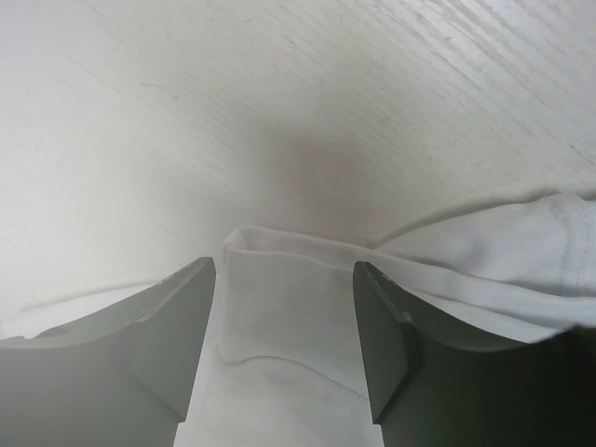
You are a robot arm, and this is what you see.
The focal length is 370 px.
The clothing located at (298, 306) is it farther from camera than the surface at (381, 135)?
Yes
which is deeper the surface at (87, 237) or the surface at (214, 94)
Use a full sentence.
Of the surface at (87, 237) and the surface at (214, 94), the one sitting further away is the surface at (87, 237).
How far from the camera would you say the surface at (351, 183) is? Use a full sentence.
The scene depth at the surface at (351, 183) is 150 millimeters.
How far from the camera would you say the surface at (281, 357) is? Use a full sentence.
Along the camera's viewing axis, the surface at (281, 357) is 199 millimeters out.
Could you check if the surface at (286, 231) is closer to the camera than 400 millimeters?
Yes
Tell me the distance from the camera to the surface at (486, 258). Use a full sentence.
The camera sees the surface at (486, 258) at a depth of 155 millimeters.
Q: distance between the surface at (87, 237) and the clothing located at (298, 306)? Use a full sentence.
The distance of the surface at (87, 237) from the clothing located at (298, 306) is about 112 millimeters.
